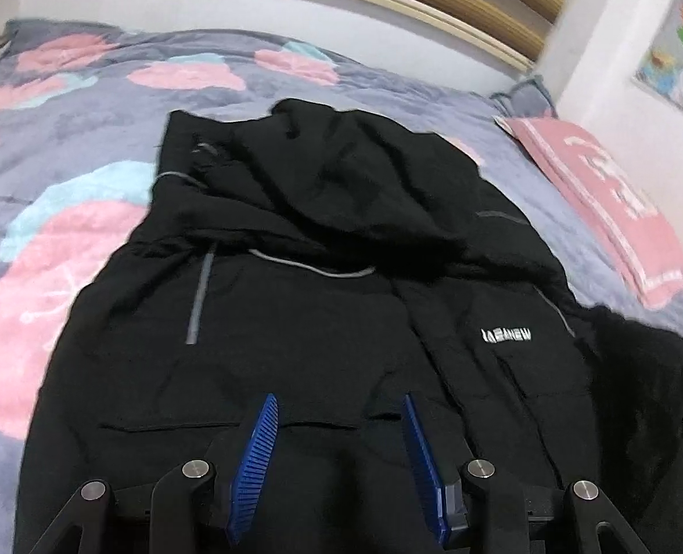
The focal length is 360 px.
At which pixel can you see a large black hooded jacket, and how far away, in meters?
[327, 328], 0.243 meters

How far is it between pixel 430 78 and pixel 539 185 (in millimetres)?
564

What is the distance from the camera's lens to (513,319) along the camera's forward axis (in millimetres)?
329

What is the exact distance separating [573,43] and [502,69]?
1.019 feet

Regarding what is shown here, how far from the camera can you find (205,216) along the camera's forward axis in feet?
0.833

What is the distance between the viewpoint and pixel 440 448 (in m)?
0.083

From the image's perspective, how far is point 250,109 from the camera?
53.9 centimetres

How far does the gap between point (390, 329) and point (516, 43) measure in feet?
4.159

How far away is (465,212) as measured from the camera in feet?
1.022

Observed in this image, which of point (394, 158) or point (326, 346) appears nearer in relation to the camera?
point (326, 346)

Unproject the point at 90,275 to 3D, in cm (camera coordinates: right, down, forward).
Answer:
(-18.6, -0.5, 22.0)

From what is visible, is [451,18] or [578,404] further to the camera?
[451,18]

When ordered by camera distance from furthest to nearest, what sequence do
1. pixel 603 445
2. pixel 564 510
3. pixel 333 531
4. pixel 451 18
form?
pixel 451 18 → pixel 603 445 → pixel 333 531 → pixel 564 510

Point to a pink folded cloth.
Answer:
[611, 200]

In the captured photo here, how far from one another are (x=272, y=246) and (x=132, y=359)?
5.36 inches

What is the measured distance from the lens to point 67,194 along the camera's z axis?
269 mm

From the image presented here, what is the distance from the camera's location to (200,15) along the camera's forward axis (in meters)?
0.754

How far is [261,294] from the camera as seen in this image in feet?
0.806

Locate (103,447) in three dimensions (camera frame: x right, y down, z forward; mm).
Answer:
(-111, 76, 125)
